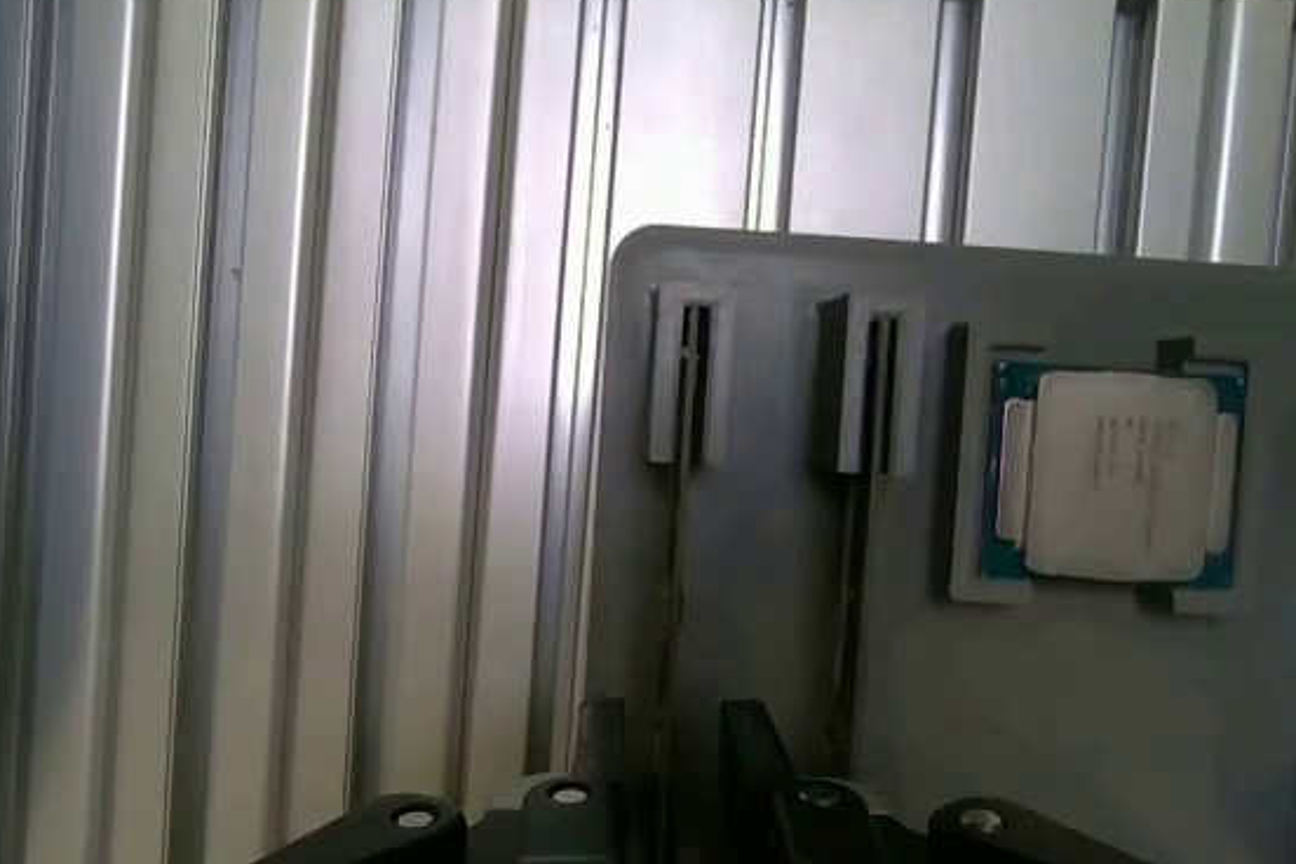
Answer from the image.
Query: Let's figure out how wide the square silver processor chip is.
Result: 0.039 m
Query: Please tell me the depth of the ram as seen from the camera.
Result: 0.196 m
